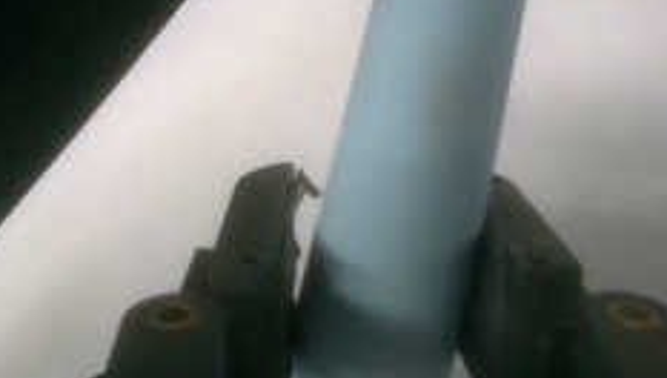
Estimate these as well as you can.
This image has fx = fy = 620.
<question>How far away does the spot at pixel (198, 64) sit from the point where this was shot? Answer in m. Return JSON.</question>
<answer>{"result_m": 0.331}</answer>
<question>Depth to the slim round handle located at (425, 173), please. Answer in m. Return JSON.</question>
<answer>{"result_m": 0.079}</answer>
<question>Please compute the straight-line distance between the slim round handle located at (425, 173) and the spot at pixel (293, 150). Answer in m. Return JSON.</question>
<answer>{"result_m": 0.147}</answer>
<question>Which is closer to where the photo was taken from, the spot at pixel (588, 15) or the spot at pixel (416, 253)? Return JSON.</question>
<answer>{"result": "spot at pixel (416, 253)"}</answer>
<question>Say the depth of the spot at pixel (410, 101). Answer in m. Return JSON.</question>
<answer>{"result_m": 0.080}</answer>
